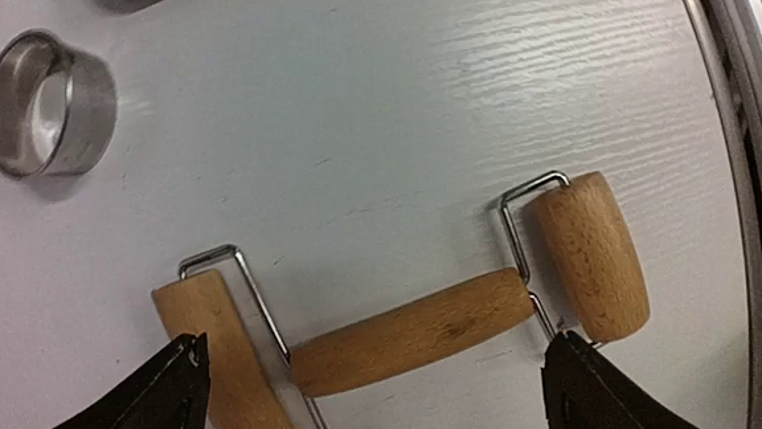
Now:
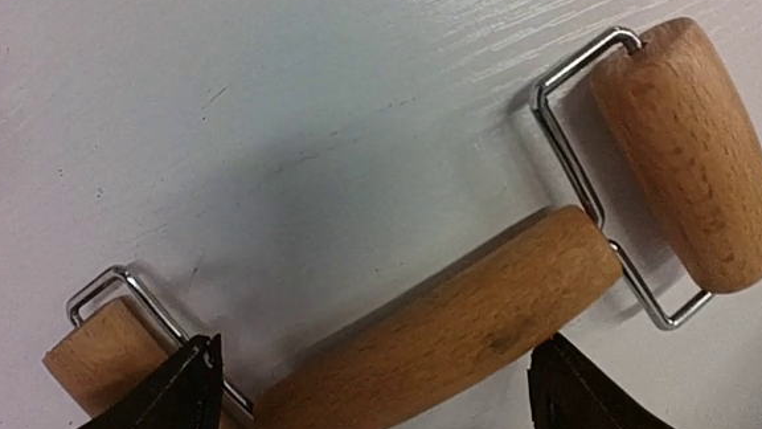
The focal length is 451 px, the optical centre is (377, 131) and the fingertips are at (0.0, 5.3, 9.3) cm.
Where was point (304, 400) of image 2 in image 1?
[327, 349]
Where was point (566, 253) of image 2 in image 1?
[500, 288]
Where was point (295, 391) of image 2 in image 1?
[326, 343]
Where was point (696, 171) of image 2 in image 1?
[582, 256]
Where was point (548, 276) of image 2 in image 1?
[487, 298]
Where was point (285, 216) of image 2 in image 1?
[342, 242]
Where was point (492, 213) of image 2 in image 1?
[466, 267]
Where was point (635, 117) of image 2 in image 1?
[551, 220]
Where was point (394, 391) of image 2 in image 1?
[387, 349]
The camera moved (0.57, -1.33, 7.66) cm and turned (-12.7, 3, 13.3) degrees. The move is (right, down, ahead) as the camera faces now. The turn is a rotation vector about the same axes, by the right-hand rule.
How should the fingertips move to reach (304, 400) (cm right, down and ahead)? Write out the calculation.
Same point in image 1: (327, 349)
Lens distortion: noticeable, but triangulation still works here
With the camera's turn undone = (327, 349) rotated by (12.7, -3, -13.3) degrees = (345, 245)
Disparity in y = 245 - 400 = -155 px
Pixels from centre = 245 - 131 = 114 px
Depth = (focal length · move down - pixels from centre · move ahead) / disparity = (451 · (-1.33) - 114 · 7.66) / (-155) = (-599.83 - 873.24) / (-155) = -1473.07 / (-155) = 9.5 cm
Right of the camera ≈ -1.7 cm
Down from the camera ≈ 6.5 cm
Offset = (right, down, depth) - fingertips = (-1.7, 6.5, 9.5) - (0.0, 5.3, 9.3) = (-1.7, 1.2, 0.2) cm
Would the fingertips close on that exact spot? maybe
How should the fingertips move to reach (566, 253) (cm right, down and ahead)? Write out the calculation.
Same point in image 1: (500, 288)
Lens distortion: noticeable, but triangulation still works here
With the camera's turn undone = (500, 288) rotated by (12.7, -3, -13.3) degrees = (490, 154)
Disparity in y = 154 - 253 = -99 px
Pixels from centre = 154 - 131 = 23 px
Depth = (focal length · move down - pixels from centre · move ahead) / disparity = (451 · (-1.33) - 23 · 7.66) / (-99) = (-599.83 - 176.18) / (-99) = -776.01 / (-99) = 7.8 cm
Right of the camera ≈ 3.6 cm
Down from the camera ≈ 2.3 cm
Offset = (right, down, depth) - fingertips = (3.6, 2.3, 7.8) - (0.0, 5.3, 9.3) = (3.6, -3.0, -1.5) cm
Would the fingertips close on that exact spot? no
